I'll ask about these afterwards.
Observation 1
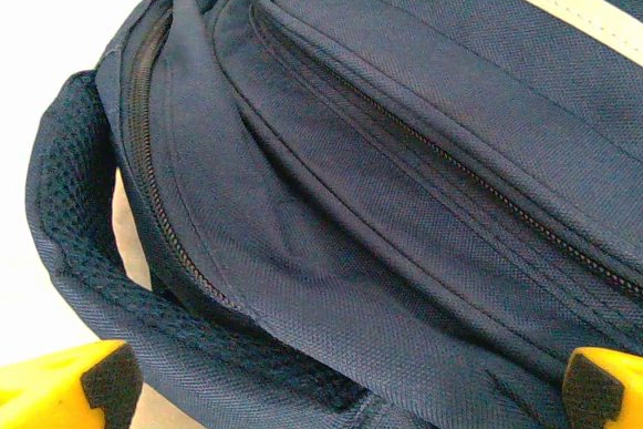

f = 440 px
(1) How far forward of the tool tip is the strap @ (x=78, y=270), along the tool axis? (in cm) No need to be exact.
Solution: 2 cm.
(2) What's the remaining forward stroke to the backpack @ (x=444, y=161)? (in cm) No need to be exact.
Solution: 4 cm.
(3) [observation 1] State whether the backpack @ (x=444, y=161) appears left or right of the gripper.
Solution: Right.
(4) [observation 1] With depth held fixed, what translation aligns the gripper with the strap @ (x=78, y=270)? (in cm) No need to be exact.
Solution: 7 cm to the left and 1 cm up.
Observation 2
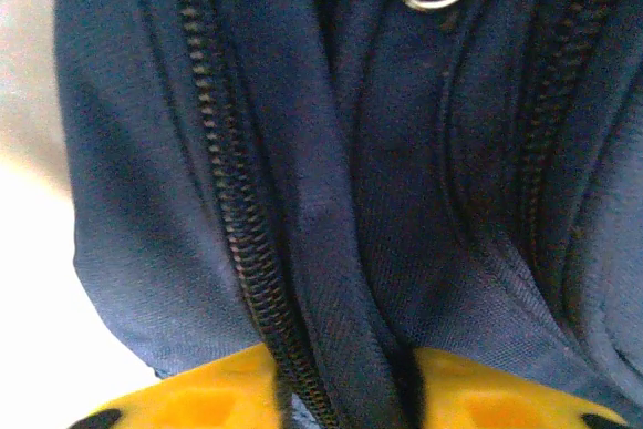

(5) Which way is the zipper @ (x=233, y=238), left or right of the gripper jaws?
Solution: Left.
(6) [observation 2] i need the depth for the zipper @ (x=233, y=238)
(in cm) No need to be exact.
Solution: 8 cm.
